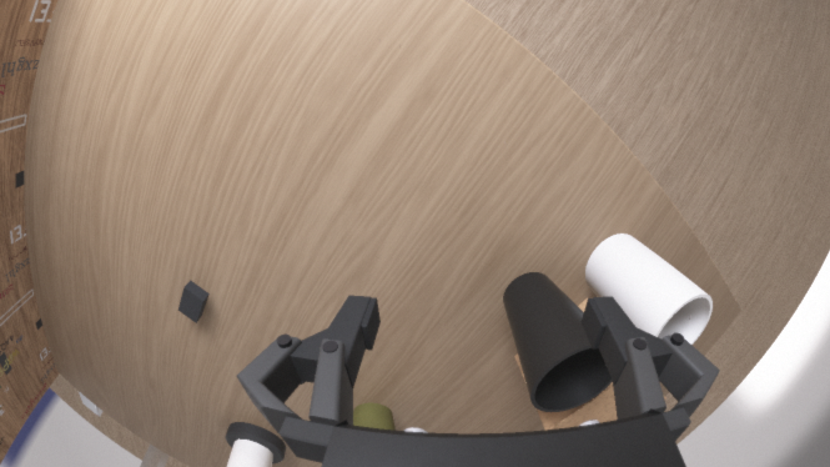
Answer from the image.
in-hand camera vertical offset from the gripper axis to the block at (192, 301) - down: 9 cm
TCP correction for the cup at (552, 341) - right: 5 cm, down: 7 cm
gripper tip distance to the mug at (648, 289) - 17 cm
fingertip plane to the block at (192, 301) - 9 cm
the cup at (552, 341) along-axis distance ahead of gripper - 6 cm
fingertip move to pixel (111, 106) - left: 32 cm, up: 10 cm, forward: 9 cm
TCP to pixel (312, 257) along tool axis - 12 cm
